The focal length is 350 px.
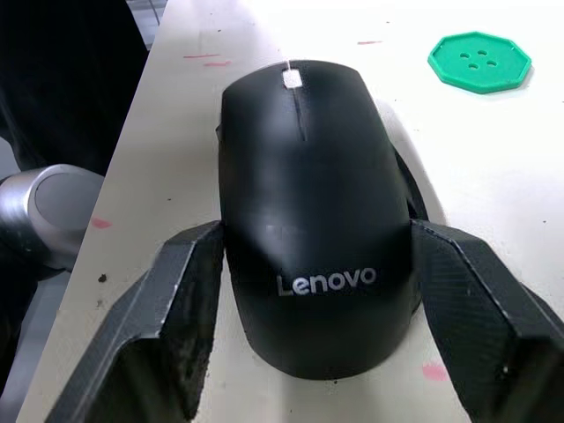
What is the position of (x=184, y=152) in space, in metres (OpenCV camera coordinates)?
(-0.044, -0.027, 0.157)

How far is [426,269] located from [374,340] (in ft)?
0.082

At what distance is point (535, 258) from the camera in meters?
0.112

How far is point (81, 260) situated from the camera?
12.7 centimetres

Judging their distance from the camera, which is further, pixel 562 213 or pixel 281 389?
pixel 562 213

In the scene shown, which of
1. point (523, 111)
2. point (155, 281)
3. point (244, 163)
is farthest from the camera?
point (523, 111)

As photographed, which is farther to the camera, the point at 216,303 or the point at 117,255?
the point at 117,255

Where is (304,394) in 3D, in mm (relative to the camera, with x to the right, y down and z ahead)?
(6, 51, 96)

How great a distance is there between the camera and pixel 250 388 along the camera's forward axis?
97 mm

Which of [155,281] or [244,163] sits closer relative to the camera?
[155,281]

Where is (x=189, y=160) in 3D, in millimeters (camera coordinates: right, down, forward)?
(-41, -22, 153)

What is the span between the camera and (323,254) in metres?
0.094

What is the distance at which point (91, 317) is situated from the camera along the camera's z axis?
0.113m

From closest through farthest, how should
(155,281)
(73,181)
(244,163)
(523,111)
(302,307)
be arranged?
(155,281) < (302,307) < (244,163) < (523,111) < (73,181)

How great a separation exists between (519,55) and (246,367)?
0.645 ft

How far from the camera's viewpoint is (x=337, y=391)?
96mm

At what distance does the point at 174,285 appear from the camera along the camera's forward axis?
6.5cm

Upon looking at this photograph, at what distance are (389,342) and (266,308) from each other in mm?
37

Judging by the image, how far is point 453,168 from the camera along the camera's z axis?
0.139 meters

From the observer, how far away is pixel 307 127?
0.114 m

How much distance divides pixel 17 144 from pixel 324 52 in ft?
1.825

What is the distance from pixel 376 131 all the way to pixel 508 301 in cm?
7.9

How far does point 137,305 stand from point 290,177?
0.192 ft
